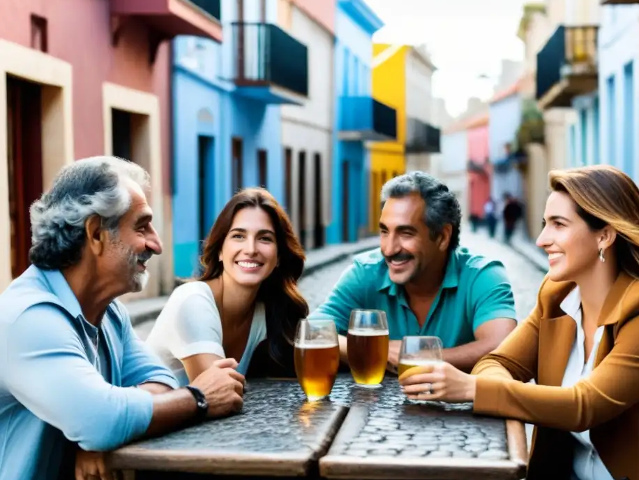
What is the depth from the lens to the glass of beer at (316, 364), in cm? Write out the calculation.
Edge pixels: (316, 319), (316, 401)
Physical size parallel to the image plane ~ 23.5 cm
Size in pixels = 401 - 319 = 82 px
Focal length ~ 1110 px
Depth = focal length * physical size / size in pixels = 1110 * 23.5 / 82 = 318.1 cm
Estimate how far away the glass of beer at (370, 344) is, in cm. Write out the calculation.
Edge pixels: (367, 309), (367, 387)
Physical size parallel to the image plane ~ 23.6 cm
Size in pixels = 387 - 309 = 78 px
Depth = focal length * physical size / size in pixels = 1110 * 23.6 / 78 = 335.8 cm
